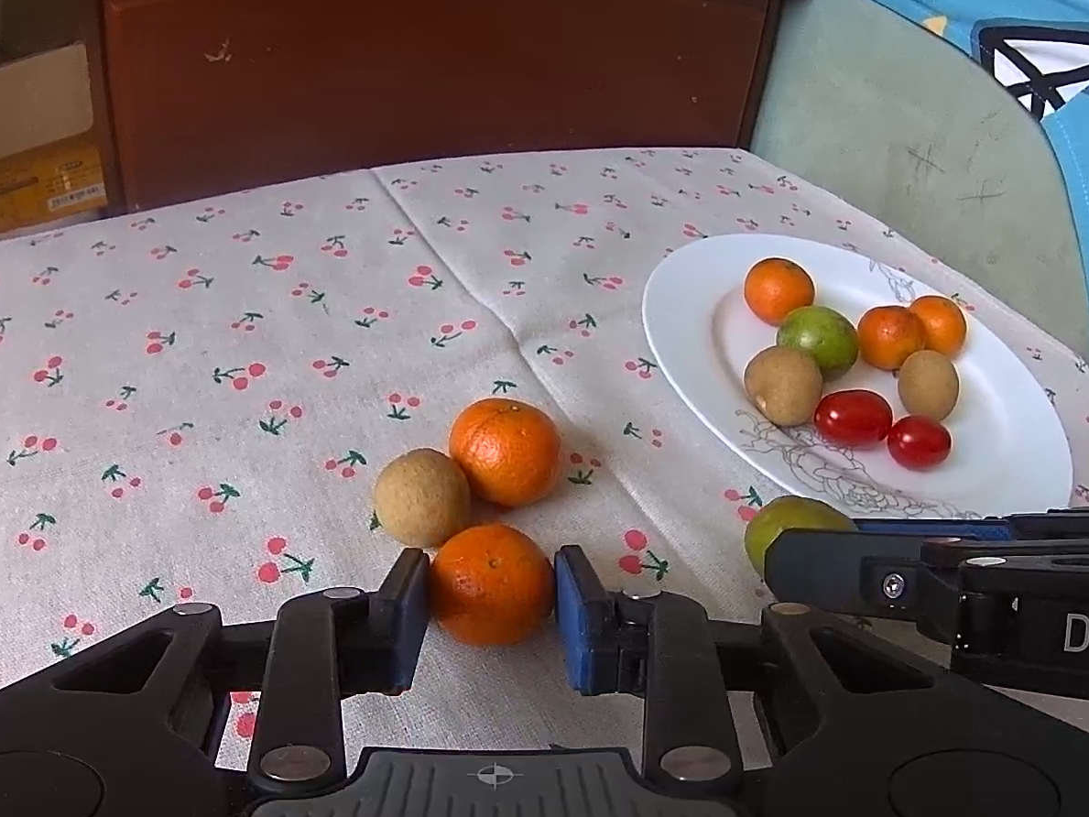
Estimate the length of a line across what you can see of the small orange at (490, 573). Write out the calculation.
Physical span ≈ 2.7 cm
Opposite edges: (486, 524), (497, 646)
Span in the image = √((497 - 486)² + (646 - 524)²) = 122 px
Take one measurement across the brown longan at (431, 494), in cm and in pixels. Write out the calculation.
Physical span ≈ 2.5 cm
Opposite edges: (378, 521), (466, 478)
Span in the image = √((466 - 378)² + (521 - 478)²) = 98 px
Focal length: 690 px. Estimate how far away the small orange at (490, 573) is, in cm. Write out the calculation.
Depth = focal length · physical span / span in the image = 690 · 2.7 / 122 = 15.3 cm
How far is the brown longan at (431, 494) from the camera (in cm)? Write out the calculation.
Depth = focal length · physical span / span in the image = 690 · 2.5 / 98 = 17.6 cm
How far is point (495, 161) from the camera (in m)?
0.379
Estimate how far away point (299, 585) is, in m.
0.167
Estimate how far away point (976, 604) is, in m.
0.086
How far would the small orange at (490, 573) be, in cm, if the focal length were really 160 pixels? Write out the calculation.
Depth = focal length · physical span / span in the image = 160 · 2.7 / 122 = 3.5 cm
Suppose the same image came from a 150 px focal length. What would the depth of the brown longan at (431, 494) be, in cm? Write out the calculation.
Depth = focal length · physical span / span in the image = 150 · 2.5 / 98 = 3.8 cm
